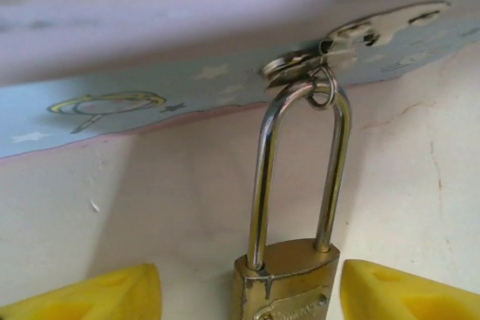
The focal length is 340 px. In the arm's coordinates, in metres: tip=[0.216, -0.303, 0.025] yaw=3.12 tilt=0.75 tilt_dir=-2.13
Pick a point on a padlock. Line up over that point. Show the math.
Padlock: at (283, 279)
Where the gripper would land: (248, 278)
Offset right in the image ≈ 0.004 m
Offset up in the image ≈ 0.001 m
Image right, in the arm's axes = (cos(yaw), sin(yaw)) = (cos(3.12), sin(3.12)) = (-1.000, 0.022)
Image up, in the arm's axes = (-sin(yaw), cos(yaw)) = (-0.022, -1.000)
Move = offset right × image right + offset up × image up = 0.004 × (-1.000, 0.022) + 0.001 × (-0.022, -1.000) = (-0.004, -0.001) m
New position = tip + move = (0.216, -0.303) + (-0.004, -0.001) = (0.212, -0.304) m
Length of the move = √((-0.004)² + (-0.001)²) = 0.004 m
Lined up already (within 0.02 m)? 0.004 < 0.02, so yes
